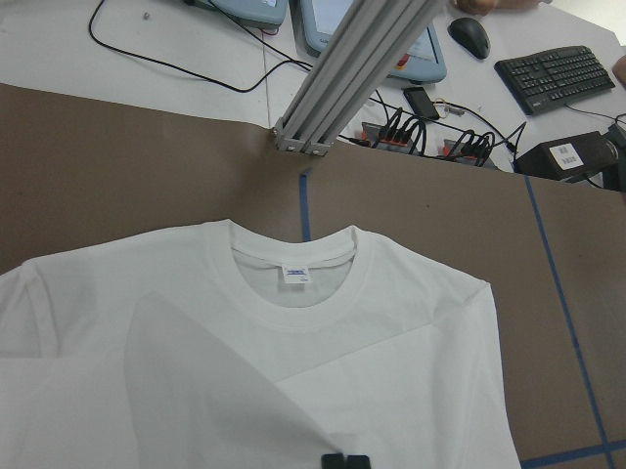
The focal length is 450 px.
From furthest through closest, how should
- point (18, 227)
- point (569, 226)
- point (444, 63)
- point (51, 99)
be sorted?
1. point (444, 63)
2. point (569, 226)
3. point (51, 99)
4. point (18, 227)

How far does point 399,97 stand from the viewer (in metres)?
0.839

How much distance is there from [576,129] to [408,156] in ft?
2.193

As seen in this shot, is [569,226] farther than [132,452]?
Yes

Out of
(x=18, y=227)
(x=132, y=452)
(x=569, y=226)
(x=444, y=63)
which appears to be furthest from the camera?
(x=444, y=63)

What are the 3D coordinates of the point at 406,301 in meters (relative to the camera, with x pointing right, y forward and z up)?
(0.108, 0.531, -0.075)

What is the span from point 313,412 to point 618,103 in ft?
4.141

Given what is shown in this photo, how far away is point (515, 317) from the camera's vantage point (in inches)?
23.50

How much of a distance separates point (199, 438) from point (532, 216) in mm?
575

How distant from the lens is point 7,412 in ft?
1.094

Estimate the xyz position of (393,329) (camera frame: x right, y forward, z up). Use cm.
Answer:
(8.9, 50.8, -10.4)

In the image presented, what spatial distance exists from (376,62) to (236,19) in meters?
0.405

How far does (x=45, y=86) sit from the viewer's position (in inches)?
22.09

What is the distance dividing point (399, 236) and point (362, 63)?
0.224 meters

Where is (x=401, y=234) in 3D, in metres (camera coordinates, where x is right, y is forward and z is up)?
(0.110, 0.571, 0.004)

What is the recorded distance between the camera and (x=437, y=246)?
58.8 centimetres

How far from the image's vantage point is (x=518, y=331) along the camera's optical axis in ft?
1.932

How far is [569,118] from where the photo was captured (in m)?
1.077

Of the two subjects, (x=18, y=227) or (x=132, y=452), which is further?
(x=18, y=227)

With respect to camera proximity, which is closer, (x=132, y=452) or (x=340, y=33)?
(x=132, y=452)

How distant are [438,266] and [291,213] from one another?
203mm

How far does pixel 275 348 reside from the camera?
1.448 feet

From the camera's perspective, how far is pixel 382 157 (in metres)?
0.611
